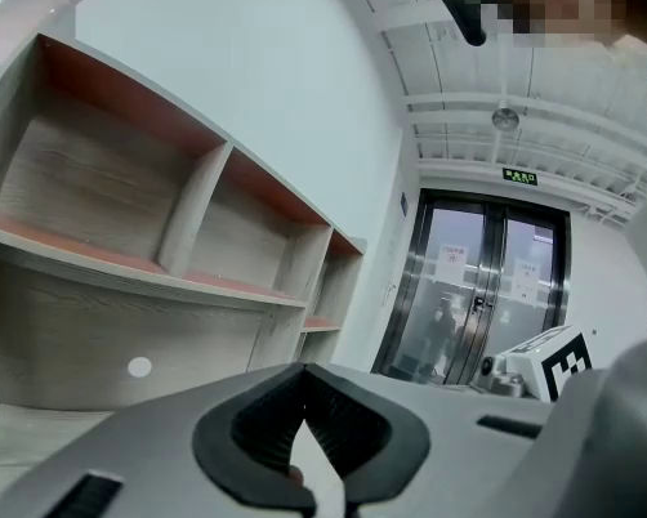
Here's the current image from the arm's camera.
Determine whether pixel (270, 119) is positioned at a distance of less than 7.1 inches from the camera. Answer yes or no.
no

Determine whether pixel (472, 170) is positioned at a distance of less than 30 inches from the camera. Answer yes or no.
no

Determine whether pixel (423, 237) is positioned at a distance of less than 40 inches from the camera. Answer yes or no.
no

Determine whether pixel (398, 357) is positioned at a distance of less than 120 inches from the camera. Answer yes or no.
yes

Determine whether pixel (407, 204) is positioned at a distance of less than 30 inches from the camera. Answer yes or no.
no

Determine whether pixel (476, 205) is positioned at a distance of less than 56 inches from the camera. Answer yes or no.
no

